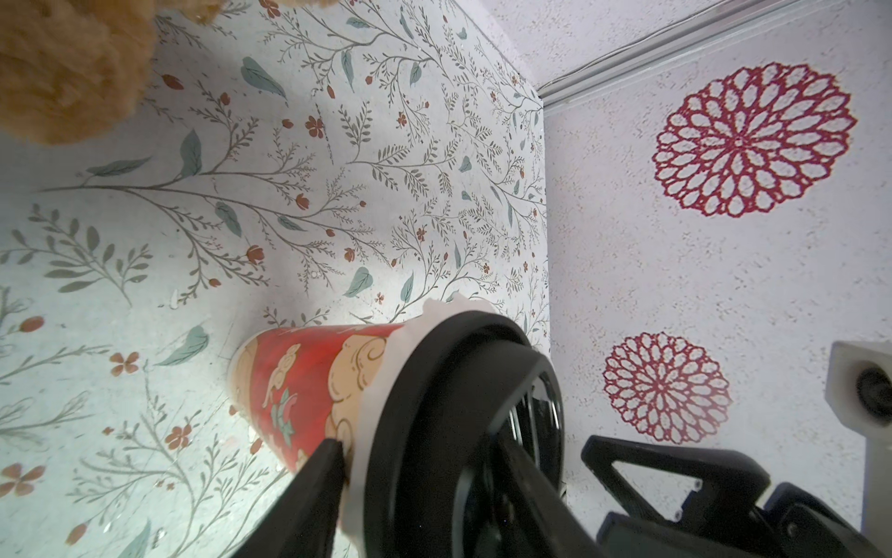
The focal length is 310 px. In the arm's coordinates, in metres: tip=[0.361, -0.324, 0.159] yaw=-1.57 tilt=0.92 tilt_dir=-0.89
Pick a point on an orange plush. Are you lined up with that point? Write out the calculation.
Orange plush: at (75, 47)
Spot straight below the gripper: (424, 453)
Offset right in the image ≈ -0.081 m
Offset up in the image ≈ 0.127 m
Image right, in the arm's axes = (cos(yaw), sin(yaw)) = (cos(-1.57), sin(-1.57)) = (0.001, -1.000)
Image up, in the arm's axes = (-sin(yaw), cos(yaw)) = (1.000, 0.001)
Move = offset right × image right + offset up × image up = -0.081 × (0.001, -1.000) + 0.127 × (1.000, 0.001) = (0.127, 0.081) m
Target = tip + move = (0.361, -0.324) + (0.127, 0.081) = (0.488, -0.243) m
Distance to move = √(0.127² + 0.081²) = 0.151 m
Lined up (within 0.02 m)? 0.151 ≥ 0.02, so no
